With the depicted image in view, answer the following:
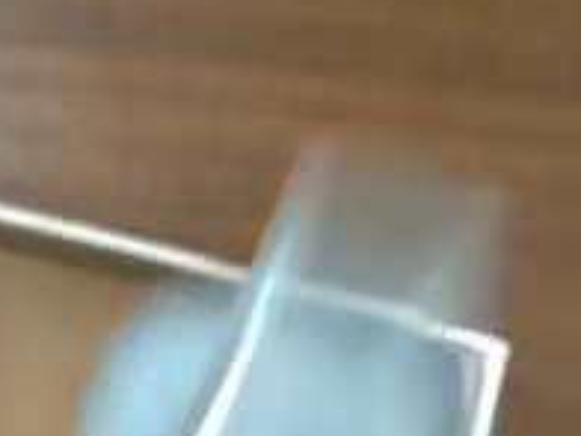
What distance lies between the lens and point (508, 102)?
0.824 ft

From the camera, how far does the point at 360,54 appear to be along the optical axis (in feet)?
0.829

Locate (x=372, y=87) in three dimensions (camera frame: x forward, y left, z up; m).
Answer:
(0.251, -0.021, 0.034)

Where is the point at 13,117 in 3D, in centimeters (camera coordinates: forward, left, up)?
(25.0, 7.3, 2.6)

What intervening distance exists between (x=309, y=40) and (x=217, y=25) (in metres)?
0.025

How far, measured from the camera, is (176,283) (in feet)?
0.786

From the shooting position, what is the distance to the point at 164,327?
23.9 centimetres

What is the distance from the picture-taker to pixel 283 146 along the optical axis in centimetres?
24.9

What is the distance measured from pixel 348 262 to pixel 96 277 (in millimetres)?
64

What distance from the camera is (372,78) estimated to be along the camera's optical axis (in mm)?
252

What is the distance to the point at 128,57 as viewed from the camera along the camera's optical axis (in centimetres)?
25.2

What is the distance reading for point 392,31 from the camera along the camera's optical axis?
254mm

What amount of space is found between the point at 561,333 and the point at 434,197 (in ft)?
0.152

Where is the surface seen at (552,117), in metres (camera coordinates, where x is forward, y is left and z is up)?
(0.251, -0.067, 0.026)

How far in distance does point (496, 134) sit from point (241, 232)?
0.070 metres

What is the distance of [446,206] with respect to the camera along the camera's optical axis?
0.812 ft
